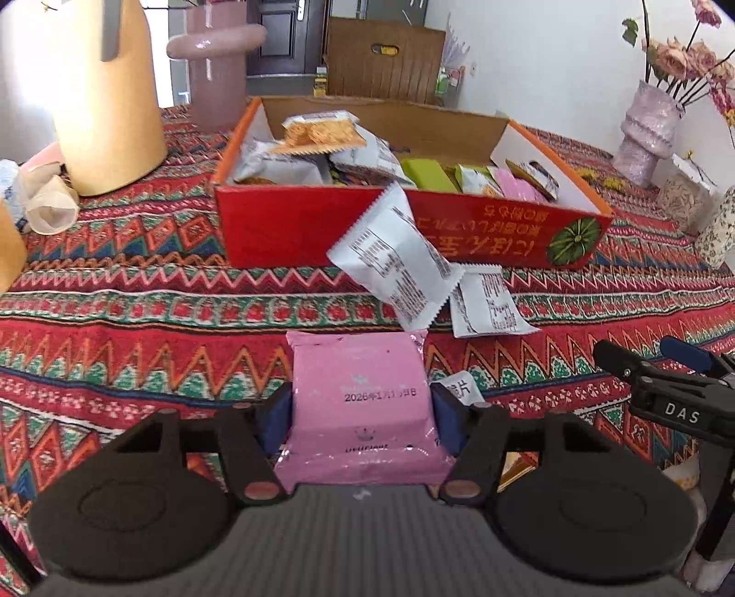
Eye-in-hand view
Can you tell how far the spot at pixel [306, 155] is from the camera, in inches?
Somewhere near 9.2 inches.
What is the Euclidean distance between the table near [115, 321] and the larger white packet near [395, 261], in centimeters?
About 19.6 centimeters apart.
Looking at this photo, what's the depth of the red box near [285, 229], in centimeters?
About 21.8 centimeters.
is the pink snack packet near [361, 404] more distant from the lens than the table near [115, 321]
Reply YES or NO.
NO
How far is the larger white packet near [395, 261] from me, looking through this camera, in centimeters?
19.5 centimeters from the camera.
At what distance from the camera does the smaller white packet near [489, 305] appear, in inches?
Roughly 9.0 inches from the viewpoint.
